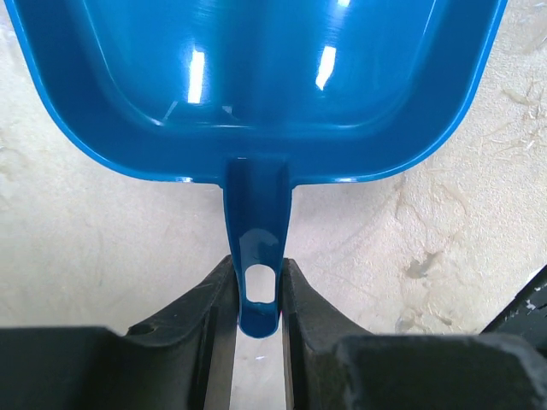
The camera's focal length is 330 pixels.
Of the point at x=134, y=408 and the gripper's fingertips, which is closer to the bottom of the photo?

the point at x=134, y=408

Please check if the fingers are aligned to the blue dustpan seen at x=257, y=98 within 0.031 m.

nope

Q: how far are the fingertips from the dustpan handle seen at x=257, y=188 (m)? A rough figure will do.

roughly 0.05 m

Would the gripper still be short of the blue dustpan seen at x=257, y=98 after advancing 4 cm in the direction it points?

nope

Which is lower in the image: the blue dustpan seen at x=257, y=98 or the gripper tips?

the gripper tips

